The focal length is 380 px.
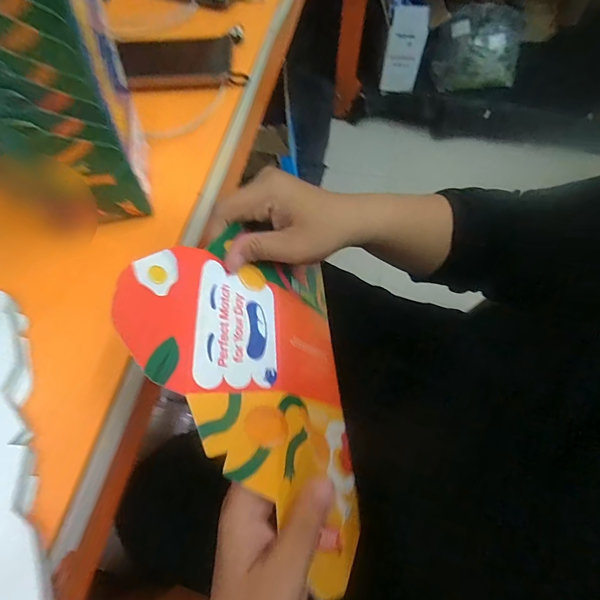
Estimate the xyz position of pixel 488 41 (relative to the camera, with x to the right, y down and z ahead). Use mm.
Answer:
(640, -879, 1285)

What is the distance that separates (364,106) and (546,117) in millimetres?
677

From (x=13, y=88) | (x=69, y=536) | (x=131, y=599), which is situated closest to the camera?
(x=13, y=88)

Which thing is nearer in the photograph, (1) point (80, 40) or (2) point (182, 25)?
(1) point (80, 40)

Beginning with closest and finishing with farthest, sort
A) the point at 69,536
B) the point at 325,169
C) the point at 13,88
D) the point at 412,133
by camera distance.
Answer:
the point at 13,88 < the point at 69,536 < the point at 325,169 < the point at 412,133

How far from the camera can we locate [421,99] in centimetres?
143.3

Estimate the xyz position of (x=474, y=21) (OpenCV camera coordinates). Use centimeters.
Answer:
(57.2, -91.1, 123.8)

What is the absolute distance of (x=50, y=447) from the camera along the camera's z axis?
0.892 ft

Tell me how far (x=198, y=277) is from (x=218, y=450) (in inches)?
4.37

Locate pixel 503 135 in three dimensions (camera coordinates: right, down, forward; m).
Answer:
(0.779, -0.628, 1.441)

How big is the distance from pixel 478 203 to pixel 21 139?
37.3 cm

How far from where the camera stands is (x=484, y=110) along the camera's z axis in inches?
55.39

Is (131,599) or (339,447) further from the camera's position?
(131,599)

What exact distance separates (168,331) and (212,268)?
6.0 cm

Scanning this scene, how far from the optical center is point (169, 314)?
0.759 ft

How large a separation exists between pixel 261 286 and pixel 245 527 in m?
0.157

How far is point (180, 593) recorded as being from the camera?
49.4 centimetres

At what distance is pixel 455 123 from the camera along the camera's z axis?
1451mm

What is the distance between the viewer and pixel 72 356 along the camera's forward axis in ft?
1.006

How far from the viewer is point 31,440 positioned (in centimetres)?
26.1

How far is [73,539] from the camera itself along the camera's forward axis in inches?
10.03

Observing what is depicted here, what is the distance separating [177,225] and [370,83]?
1396 millimetres

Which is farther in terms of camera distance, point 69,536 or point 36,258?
point 36,258
